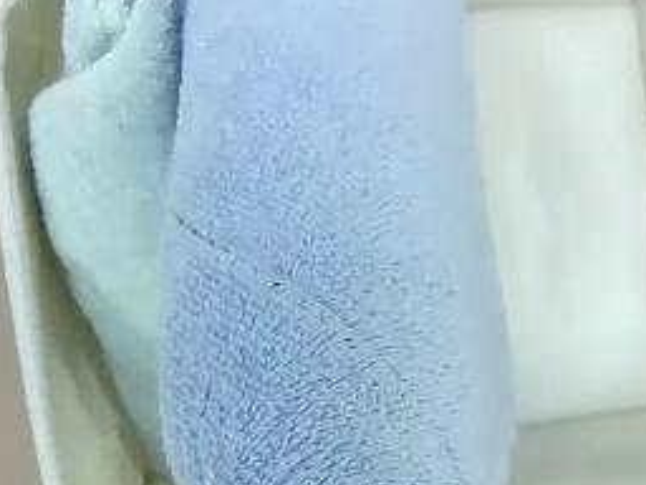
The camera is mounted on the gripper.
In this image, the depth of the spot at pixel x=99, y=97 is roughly 21.9 cm.
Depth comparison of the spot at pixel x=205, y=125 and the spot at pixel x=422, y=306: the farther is the spot at pixel x=205, y=125.
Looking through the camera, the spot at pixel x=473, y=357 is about 12.5 cm away.
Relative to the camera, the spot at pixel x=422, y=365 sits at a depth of 12.0 cm.
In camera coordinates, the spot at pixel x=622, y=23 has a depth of 41.5 cm.
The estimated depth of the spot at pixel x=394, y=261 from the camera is 12.8 cm.
